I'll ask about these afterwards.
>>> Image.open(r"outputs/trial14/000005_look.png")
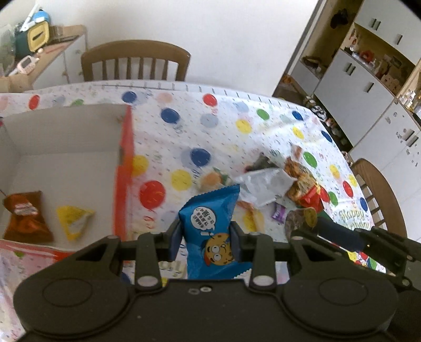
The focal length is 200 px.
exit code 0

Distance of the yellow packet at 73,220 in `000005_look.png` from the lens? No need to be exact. Approximately 0.22 metres
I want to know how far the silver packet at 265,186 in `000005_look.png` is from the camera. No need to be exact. Approximately 0.32 metres
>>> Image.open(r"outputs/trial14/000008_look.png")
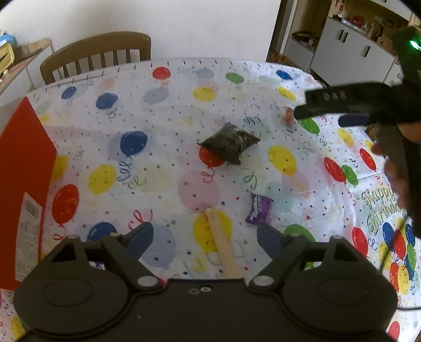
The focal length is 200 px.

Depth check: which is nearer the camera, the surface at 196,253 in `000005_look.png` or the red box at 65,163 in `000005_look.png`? The surface at 196,253 in `000005_look.png`
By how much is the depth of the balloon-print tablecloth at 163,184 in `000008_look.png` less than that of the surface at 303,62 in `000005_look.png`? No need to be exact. 2.04 metres
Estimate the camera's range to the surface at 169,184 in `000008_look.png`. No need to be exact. Approximately 0.22 metres
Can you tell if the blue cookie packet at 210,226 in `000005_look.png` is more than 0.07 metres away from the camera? Yes
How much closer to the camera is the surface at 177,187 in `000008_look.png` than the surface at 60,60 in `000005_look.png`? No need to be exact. 0.31 metres
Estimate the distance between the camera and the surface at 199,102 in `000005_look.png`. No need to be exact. Approximately 0.47 metres
